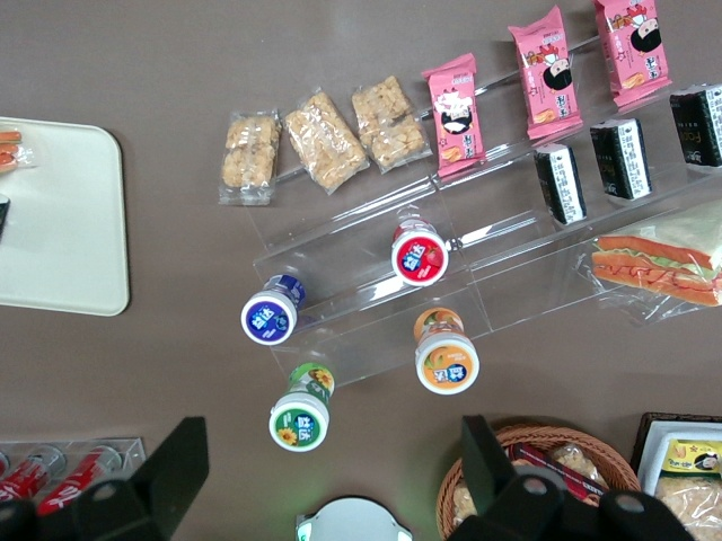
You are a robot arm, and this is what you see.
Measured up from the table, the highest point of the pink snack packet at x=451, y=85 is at 6.5 cm.
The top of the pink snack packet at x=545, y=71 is 6.4 cm above the table.
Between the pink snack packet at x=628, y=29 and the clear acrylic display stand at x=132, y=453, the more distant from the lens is the clear acrylic display stand.
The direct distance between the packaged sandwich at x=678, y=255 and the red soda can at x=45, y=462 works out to 88.4 cm.
